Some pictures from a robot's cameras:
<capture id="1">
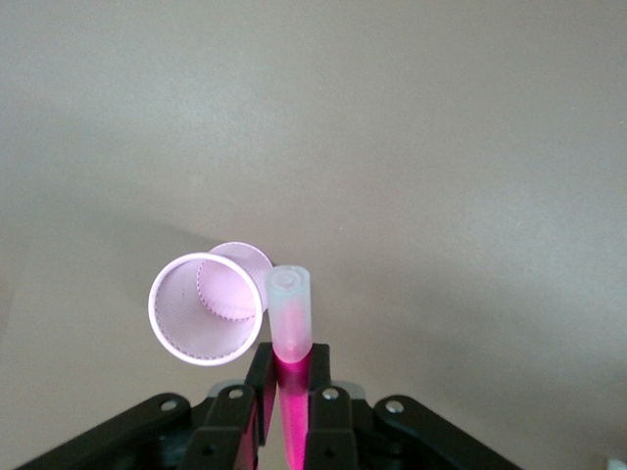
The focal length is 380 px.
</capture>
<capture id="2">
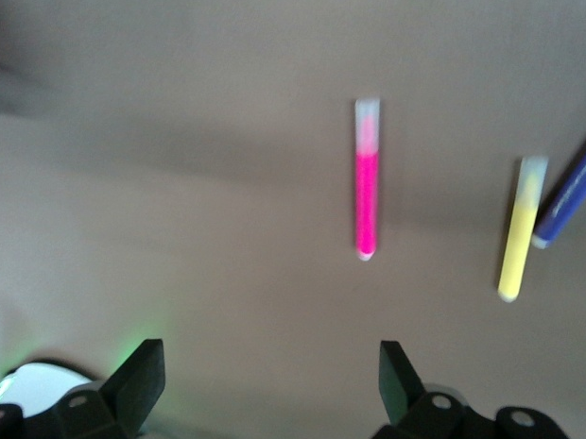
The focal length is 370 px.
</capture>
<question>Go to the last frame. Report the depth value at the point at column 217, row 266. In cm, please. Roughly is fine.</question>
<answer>35 cm</answer>
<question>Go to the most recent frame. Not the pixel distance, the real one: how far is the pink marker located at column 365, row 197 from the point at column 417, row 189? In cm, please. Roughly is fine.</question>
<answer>4 cm</answer>
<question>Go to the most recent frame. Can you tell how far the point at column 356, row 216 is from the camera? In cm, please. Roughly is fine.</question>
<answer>29 cm</answer>
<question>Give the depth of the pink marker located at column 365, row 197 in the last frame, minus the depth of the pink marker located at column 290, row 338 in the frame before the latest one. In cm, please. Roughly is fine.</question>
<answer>14 cm</answer>
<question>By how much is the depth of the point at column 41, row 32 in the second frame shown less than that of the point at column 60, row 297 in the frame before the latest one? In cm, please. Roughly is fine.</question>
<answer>15 cm</answer>
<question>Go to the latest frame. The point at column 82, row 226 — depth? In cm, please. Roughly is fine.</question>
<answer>35 cm</answer>
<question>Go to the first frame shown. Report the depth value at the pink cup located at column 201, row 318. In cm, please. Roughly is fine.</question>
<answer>35 cm</answer>
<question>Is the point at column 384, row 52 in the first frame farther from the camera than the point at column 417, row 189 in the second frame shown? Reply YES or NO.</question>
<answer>YES</answer>
